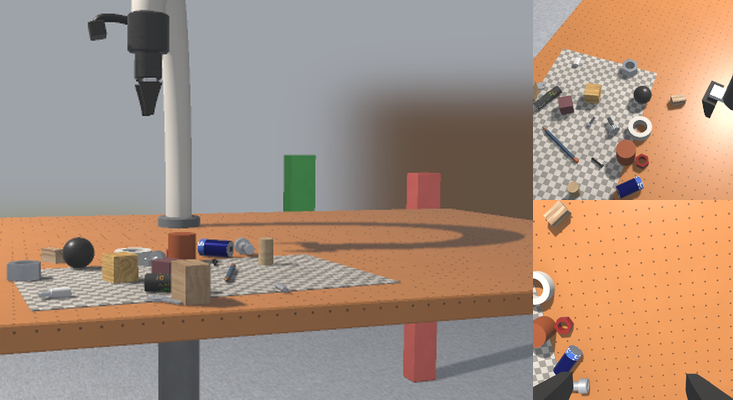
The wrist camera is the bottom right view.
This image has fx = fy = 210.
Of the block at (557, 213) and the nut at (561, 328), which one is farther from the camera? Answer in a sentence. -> Between the nut at (561, 328) and the block at (557, 213), the one lying at greater depth is the nut.
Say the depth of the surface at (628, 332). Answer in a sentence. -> The z-distance from the camera to the surface at (628, 332) is 35.9 cm.
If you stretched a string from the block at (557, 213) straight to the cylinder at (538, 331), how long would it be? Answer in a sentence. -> The distance from the block at (557, 213) to the cylinder at (538, 331) is 17.9 cm.
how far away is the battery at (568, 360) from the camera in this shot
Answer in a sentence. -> The battery at (568, 360) lies at roughly 34.3 cm from the camera.
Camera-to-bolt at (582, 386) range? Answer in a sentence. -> The camera is separated from the bolt at (582, 386) by 35.5 cm.
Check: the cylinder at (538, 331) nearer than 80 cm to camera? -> Yep.
